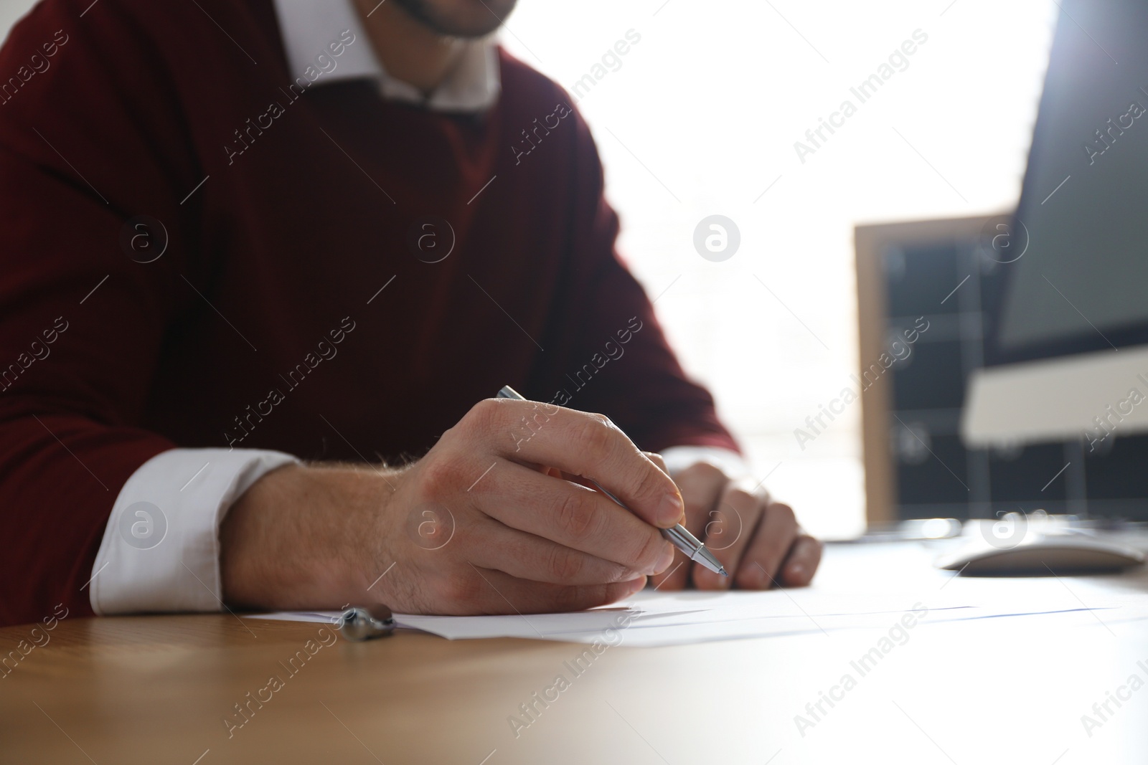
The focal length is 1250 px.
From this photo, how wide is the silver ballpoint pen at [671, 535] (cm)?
0.8 cm.
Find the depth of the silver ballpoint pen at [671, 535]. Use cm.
47.9 cm.
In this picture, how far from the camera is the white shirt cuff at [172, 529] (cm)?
51.7 cm.
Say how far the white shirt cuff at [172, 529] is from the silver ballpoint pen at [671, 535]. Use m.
0.206 m.
